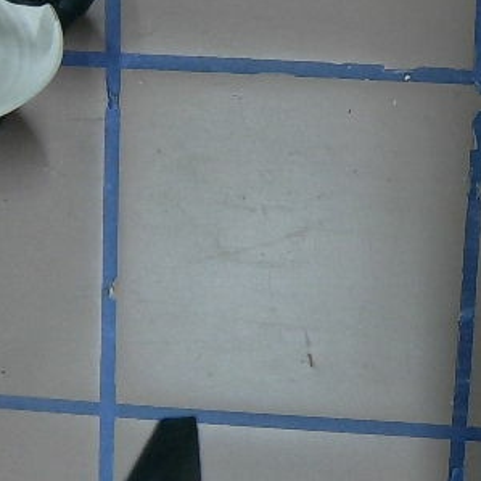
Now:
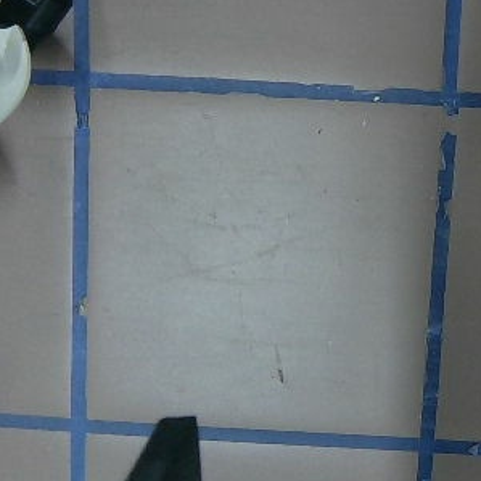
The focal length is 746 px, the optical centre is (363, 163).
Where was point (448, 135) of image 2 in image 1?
[479, 115]
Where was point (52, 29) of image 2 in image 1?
[84, 10]
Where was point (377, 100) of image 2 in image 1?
[407, 79]
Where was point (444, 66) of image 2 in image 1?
[476, 44]
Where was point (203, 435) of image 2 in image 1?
[232, 420]
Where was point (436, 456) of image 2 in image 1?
[469, 443]
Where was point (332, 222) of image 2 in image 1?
[362, 203]
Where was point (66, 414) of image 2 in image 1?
[95, 398]
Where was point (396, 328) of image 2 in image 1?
[427, 312]
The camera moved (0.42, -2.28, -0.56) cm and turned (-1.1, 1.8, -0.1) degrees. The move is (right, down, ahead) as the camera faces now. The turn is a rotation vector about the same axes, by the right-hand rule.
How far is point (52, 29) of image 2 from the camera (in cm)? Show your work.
Same point in image 1: (84, 10)
Lens distortion: small
Without the rotation = (84, 10) rotated by (1.1, -1.8, 0.1) degrees = (56, -8)
Disparity in y = -8 - 29 = -37 px
Pixels from centre = -8 - 163 = -171 px
Depth = (focal length * move down - pixels from centre * move ahead) / disparity = (746 * (-2.28) - (-171) * (-0.56)) / (-37) = (-1700.88 - 95.76) / (-37) = -1796.64 / (-37) = 48.6 cm
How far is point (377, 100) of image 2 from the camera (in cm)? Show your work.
Same point in image 1: (407, 79)
Lens distortion: small
Without the rotation = (407, 79) rotated by (1.1, -1.8, 0.1) degrees = (384, 65)
Disparity in y = 65 - 100 = -35 px
Pixels from centre = 65 - 163 = -98 px
Depth = (focal length * move down - pixels from centre * move ahead) / disparity = (746 * (-2.28) - (-98) * (-0.56)) / (-35) = (-1700.88 - 54.88) / (-35) = -1755.76 / (-35) = 50.2 cm
